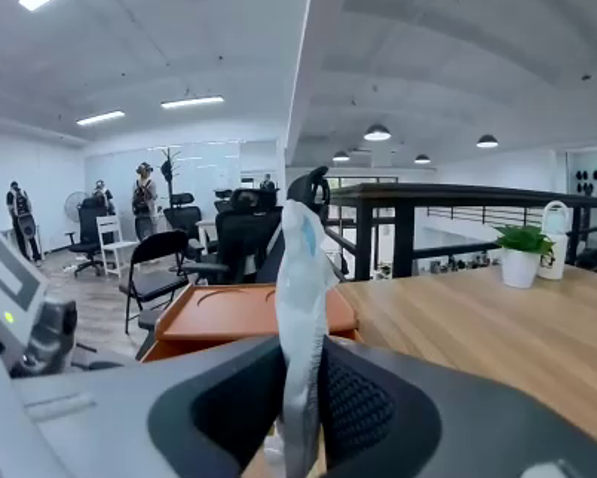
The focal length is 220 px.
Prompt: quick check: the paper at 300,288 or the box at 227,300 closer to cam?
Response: The paper.

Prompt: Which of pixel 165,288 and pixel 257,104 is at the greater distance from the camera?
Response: Pixel 257,104.

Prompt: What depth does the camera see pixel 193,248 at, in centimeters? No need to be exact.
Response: 165 centimeters.

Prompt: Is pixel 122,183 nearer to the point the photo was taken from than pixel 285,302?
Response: No.

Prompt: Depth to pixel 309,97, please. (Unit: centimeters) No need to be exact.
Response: 236 centimeters.

